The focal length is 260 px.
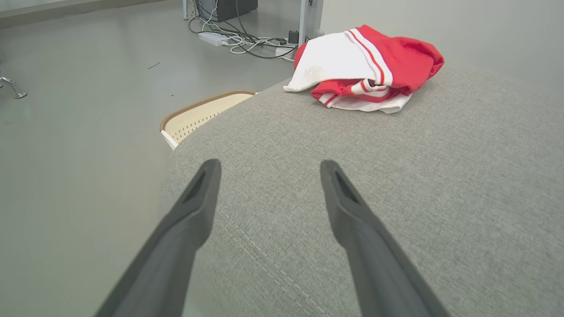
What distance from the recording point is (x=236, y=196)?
225mm

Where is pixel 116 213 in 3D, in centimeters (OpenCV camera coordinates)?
(-43.3, 14.4, 67.1)

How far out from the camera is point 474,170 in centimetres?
21.7

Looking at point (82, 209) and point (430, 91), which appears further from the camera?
point (82, 209)

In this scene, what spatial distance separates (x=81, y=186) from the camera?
0.738 meters

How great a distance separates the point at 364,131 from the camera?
0.861 feet

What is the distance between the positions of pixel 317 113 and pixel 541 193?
0.674ft

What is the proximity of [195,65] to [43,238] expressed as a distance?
1006 mm

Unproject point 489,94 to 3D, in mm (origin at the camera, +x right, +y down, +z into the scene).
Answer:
(257, -79, 314)

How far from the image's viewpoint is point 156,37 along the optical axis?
5.336ft

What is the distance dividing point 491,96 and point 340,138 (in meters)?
0.214

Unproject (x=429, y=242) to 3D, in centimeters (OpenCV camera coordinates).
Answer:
(10.1, 5.8, 17.9)

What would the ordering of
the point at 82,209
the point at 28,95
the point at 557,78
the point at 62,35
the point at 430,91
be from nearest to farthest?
1. the point at 430,91
2. the point at 557,78
3. the point at 82,209
4. the point at 28,95
5. the point at 62,35

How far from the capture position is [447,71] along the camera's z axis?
36.9 centimetres

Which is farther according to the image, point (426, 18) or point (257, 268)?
point (426, 18)

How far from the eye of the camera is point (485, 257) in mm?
168

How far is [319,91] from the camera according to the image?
0.964 feet

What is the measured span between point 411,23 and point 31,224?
3.796 ft

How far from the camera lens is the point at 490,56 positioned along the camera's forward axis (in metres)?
0.621

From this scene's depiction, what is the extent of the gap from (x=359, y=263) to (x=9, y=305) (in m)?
0.725

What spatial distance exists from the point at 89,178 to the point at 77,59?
108.7cm

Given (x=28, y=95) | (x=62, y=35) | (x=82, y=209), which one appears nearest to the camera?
(x=82, y=209)

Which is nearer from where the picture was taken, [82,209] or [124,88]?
[82,209]
